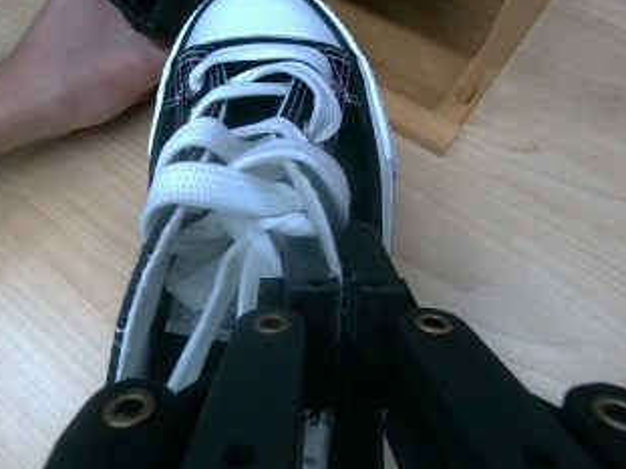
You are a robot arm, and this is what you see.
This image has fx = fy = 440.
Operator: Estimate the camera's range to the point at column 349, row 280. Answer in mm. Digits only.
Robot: 85
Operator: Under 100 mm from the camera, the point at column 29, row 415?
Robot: No.
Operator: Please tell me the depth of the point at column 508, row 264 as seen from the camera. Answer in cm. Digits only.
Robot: 24.9
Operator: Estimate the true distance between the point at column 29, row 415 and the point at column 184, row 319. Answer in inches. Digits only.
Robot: 5.8
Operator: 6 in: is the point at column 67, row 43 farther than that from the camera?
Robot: Yes.
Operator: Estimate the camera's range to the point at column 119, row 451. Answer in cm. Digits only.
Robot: 4.9
